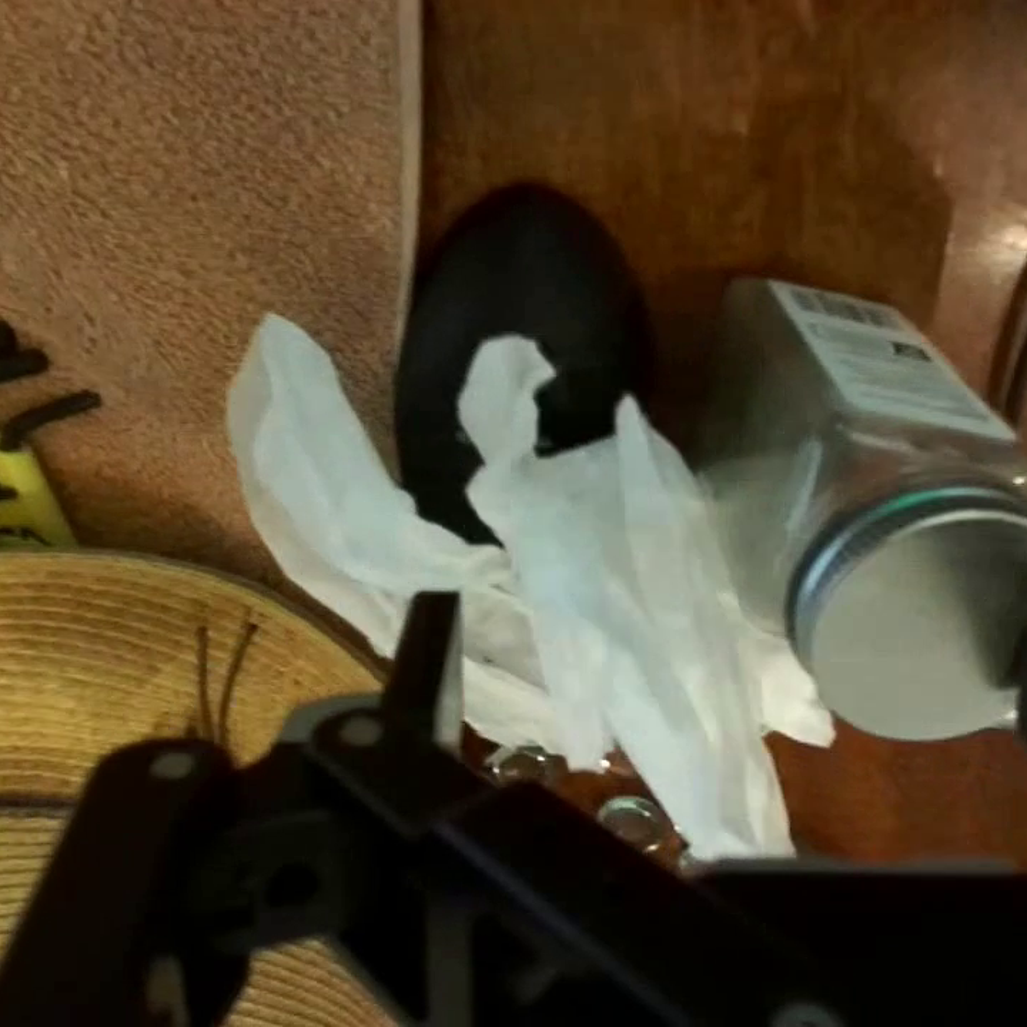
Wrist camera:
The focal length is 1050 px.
Query: need width of the lid @ <929, 572>
A) 3.5 cm
B) 5.9 cm
C) 10.2 cm
Result: A) 3.5 cm
Query: From this vantage point, how far off is the tan cloth @ <163, 144>?
A) 24.6 cm
B) 56.8 cm
C) 37.4 cm
Result: A) 24.6 cm
Query: Along the viewing direction, how far away is the lid @ <929, 572>?
A) 15.3 cm
B) 31.0 cm
Result: A) 15.3 cm
